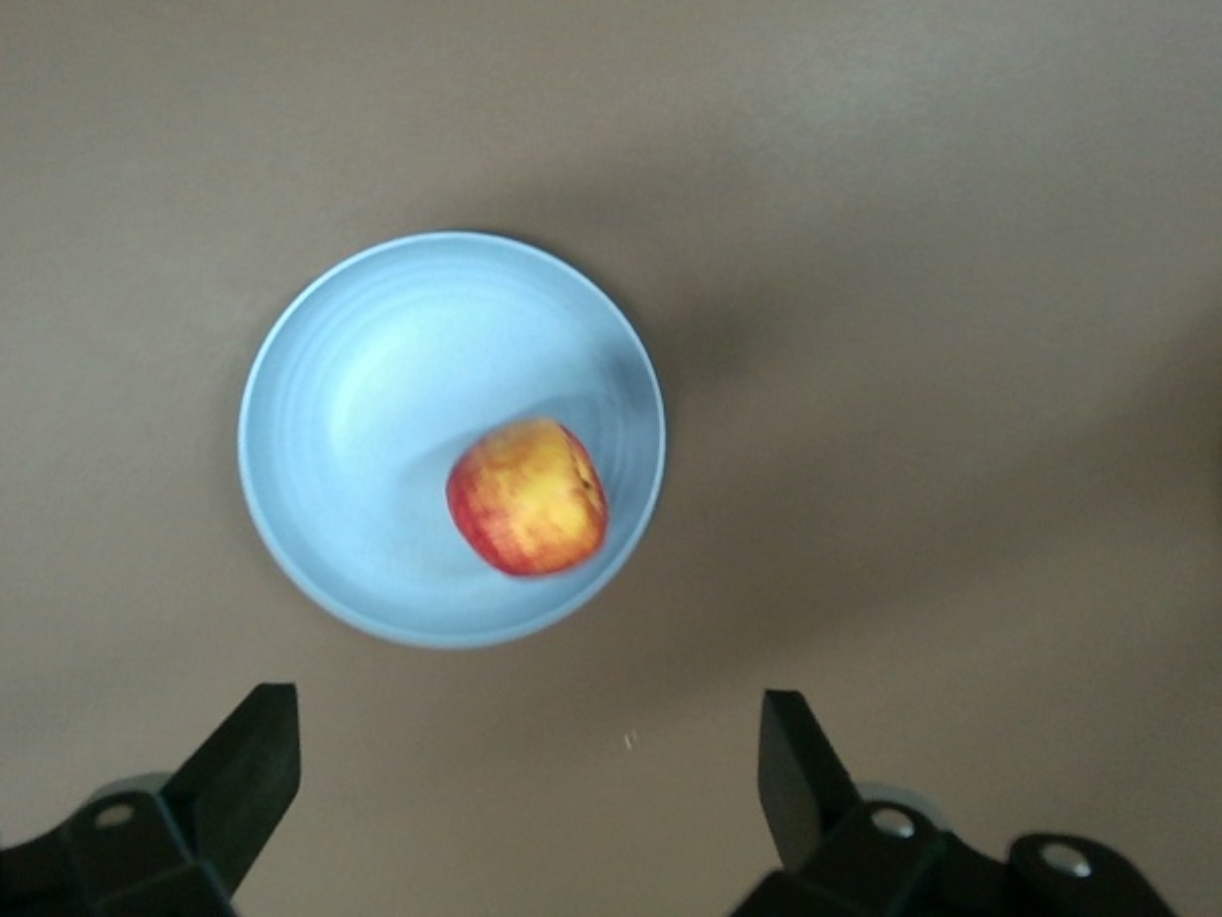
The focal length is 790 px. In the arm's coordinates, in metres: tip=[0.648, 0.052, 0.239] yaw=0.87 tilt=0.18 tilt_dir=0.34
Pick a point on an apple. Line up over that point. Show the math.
Apple: at (525, 498)
Spot straight below the gripper: (493, 512)
Error right in the image ≈ 0.015 m
Error up in the image ≈ 0.006 m
Image right, in the arm's axes = (cos(yaw), sin(yaw)) = (cos(0.87), sin(0.87)) = (0.645, 0.764)
Image up, in the arm's axes = (-sin(yaw), cos(yaw)) = (-0.764, 0.645)
Move = error right * image right + error up * image up = 0.015 * (0.645, 0.764) + 0.006 * (-0.764, 0.645) = (0.005, 0.015) m
New position = tip + move = (0.648, 0.052) + (0.005, 0.015) = (0.653, 0.067) m
Length of the move = sqrt(0.005^2 + 0.015^2) = 0.016 m
Lined up to begin with (within 0.02 m)? 0.016 < 0.02, so yes
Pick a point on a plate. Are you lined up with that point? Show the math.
Plate: at (334, 432)
Spot straight below the gripper: (493, 512)
Error right in the image ≈ -0.073 m
Error up in the image ≈ 0.029 m
Image right, in the arm's axes = (cos(yaw), sin(yaw)) = (cos(0.87), sin(0.87)) = (0.645, 0.764)
Image up, in the arm's axes = (-sin(yaw), cos(yaw)) = (-0.764, 0.645)
Move = error right * image right + error up * image up = -0.073 * (0.645, 0.764) + 0.029 * (-0.764, 0.645) = (-0.069, -0.037) m
New position = tip + move = (0.648, 0.052) + (-0.069, -0.037) = (0.579, 0.015) m
Length of the move = sqrt((-0.069)^2 + (-0.037)^2) = 0.078 m
Lined up (within 0.02 m)? 0.078 >= 0.02, so no
